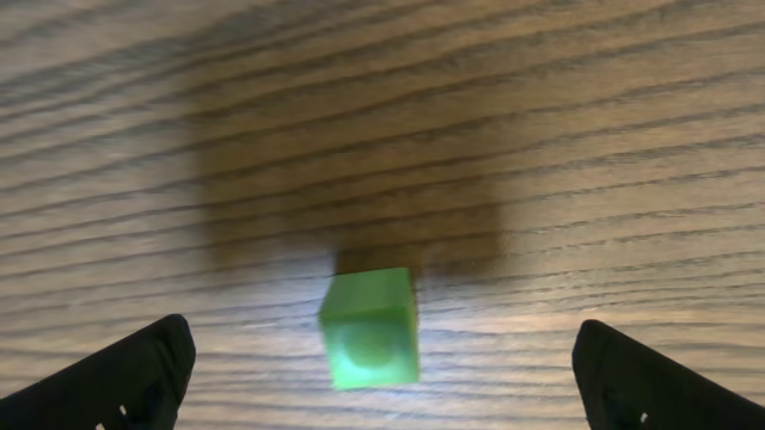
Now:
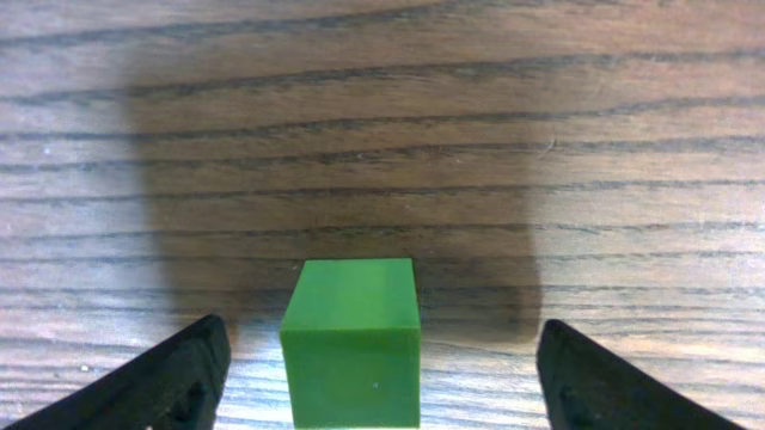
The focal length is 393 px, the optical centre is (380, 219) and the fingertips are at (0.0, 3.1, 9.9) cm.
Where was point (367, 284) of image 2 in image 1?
[373, 283]
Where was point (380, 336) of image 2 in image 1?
[383, 313]
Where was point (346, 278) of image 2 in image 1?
[360, 282]
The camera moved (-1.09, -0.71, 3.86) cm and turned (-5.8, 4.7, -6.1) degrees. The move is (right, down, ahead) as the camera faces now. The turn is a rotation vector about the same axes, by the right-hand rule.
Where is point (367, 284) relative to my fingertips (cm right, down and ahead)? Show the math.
Match in image 1: (373, 283)
Lens distortion: small
Corrected for the turn = (373, 283) rotated by (5.8, -4.7, 6.1) degrees = (336, 240)
Disparity in y = 240 - 284 = -44 px
Pixels from centre = 240 - 219 = 21 px
Depth = (focal length × move down - pixels from centre × move ahead) / disparity = (393 × (-0.71) - 21 × 3.86) / (-44) = (-279.03 - 81.06) / (-44) = -360.09 / (-44) = 8.2 cm
Right of the camera = (x - centre x) × depth / focal length = (367 - 380) × 8.2 / 393 = -0.3 cm
Down from the camera = (y - centre y) × depth / focal length = (284 - 219) × 8.2 / 393 = 1.4 cm
From the fingertips = (right, down, depth) - fingertips = (-0.3, 1.4, 8.2) - (0.0, 3.1, 9.9) = (-0.3, -1.7, -1.7) cm
Is that point where the fingertips would close? no
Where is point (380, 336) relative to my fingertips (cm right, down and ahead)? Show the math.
Match in image 1: (383, 313)
Lens distortion: small
Corrected for the turn = (383, 313) rotated by (5.8, -4.7, 6.1) degrees = (343, 270)
Disparity in y = 270 - 336 = -66 px
Pixels from centre = 270 - 219 = 51 px
Depth = (focal length × move down - pixels from centre × move ahead) / disparity = (393 × (-0.71) - 51 × 3.86) / (-66) = (-279.03 - 196.86) / (-66) = -475.89 / (-66) = 7.2 cm
Right of the camera = (x - centre x) × depth / focal length = (380 - 380) × 7.2 / 393 = 0.0 cm
Down from the camera = (y - centre y) × depth / focal length = (336 - 219) × 7.2 / 393 = 2.1 cm
From the fingertips = (right, down, depth) - fingertips = (0.0, 2.1, 7.2) - (0.0, 3.1, 9.9) = (0.0, -1.0, -2.7) cm
Is that point where the fingertips would close? no
